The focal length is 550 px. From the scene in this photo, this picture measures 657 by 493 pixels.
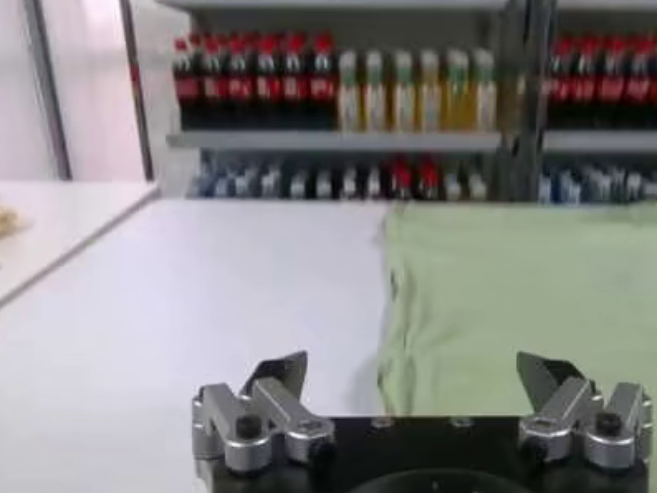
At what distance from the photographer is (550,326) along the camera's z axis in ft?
1.374

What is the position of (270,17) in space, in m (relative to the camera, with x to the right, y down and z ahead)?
(-0.170, -0.687, 1.644)

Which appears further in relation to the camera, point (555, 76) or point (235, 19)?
point (235, 19)

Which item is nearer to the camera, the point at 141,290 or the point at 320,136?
the point at 141,290

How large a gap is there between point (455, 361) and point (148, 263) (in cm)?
31.1

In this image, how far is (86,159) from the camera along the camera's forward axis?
2.303 m

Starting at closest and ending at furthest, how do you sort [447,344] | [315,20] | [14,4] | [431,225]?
1. [447,344]
2. [431,225]
3. [315,20]
4. [14,4]

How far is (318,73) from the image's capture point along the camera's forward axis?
55.59 inches

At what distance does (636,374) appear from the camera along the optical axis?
0.357 m

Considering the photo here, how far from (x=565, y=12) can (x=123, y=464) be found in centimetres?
165.4

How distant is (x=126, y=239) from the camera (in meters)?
0.594

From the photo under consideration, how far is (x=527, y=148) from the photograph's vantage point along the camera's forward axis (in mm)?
1308

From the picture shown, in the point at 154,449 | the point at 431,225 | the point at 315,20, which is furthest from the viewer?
the point at 315,20

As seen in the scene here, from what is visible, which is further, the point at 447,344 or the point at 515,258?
the point at 515,258

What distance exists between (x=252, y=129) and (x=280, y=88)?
13.2 cm

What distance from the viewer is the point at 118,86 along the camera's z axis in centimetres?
219.0

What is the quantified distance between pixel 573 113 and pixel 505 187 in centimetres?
27.0

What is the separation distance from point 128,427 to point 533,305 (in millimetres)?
319

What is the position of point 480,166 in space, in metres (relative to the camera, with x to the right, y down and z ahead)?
(0.465, -0.244, 1.621)

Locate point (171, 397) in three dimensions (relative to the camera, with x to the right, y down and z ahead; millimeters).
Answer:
(-96, 94, 350)

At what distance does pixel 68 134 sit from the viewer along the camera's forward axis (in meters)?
2.265

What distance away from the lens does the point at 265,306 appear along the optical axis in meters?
0.454

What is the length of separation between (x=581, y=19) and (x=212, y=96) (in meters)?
1.087
